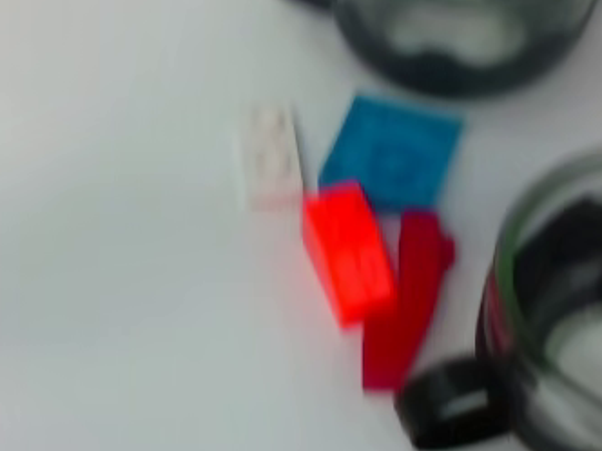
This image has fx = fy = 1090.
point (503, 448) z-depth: 26.3 centimeters.
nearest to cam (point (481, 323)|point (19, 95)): Point (481, 323).
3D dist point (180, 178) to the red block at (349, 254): 5.8 centimeters.
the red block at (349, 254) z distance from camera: 28.1 centimeters.
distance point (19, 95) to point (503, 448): 17.4 centimeters.
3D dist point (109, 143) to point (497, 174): 11.0 centimeters.
